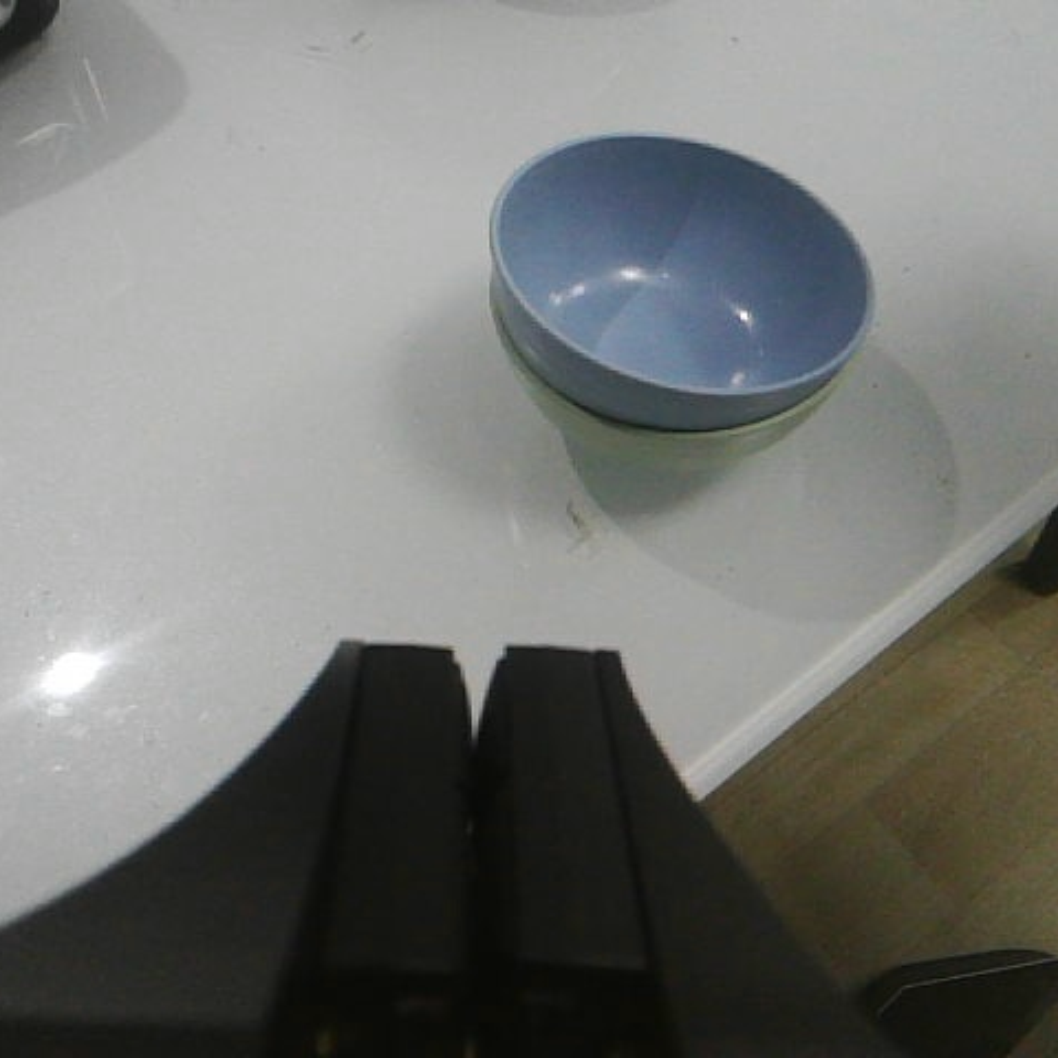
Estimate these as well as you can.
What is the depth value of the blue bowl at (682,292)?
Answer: 430 mm.
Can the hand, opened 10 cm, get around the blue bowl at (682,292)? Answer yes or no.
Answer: no
